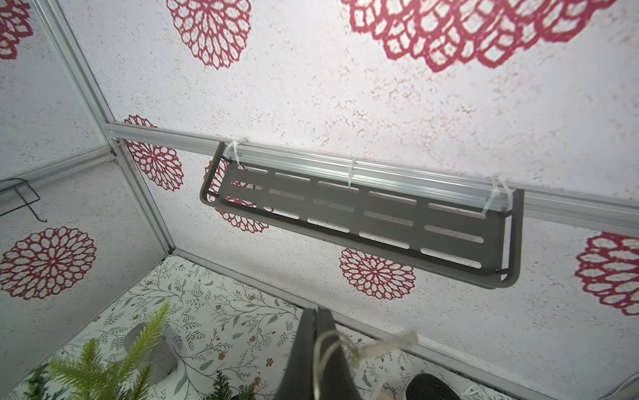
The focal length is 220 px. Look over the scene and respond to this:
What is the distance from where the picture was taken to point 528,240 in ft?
1.143

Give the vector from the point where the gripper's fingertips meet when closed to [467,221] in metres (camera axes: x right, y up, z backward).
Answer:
(0.216, 0.016, -0.226)

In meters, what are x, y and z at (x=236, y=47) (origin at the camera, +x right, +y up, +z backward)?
(-0.135, 0.233, -0.376)

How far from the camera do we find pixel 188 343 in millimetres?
565

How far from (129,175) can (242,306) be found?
507 mm

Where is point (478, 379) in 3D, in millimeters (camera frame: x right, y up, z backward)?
(355, -375, -490)

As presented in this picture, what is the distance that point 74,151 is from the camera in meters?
0.570

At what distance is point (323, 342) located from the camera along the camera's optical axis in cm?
7.3

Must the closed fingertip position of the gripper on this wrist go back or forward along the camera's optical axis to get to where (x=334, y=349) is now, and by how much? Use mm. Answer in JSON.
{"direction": "back", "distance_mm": 25}

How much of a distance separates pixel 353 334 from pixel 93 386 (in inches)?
19.50

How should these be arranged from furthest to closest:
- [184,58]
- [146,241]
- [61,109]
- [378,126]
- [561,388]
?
[146,241]
[61,109]
[561,388]
[184,58]
[378,126]

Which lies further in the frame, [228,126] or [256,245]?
[256,245]

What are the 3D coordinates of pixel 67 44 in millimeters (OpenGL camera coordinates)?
(-568, 319, -505)

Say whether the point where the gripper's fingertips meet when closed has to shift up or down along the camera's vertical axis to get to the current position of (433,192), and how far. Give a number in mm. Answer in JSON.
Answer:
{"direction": "up", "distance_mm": 55}

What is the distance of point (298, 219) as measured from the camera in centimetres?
39.1

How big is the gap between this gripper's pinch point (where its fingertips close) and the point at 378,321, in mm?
587

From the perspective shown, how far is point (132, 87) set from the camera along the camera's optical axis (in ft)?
1.709

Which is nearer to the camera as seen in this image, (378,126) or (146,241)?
(378,126)

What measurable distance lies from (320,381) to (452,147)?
0.350 meters

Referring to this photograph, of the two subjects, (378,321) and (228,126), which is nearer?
(228,126)

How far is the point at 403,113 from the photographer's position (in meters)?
0.331

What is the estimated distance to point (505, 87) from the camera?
0.893 ft

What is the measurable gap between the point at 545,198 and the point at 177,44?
25.02 inches

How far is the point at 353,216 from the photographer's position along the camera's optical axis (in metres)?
0.368

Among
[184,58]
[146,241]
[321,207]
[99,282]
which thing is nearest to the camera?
[321,207]

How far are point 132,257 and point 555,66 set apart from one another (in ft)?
3.516

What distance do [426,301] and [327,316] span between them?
1.661ft
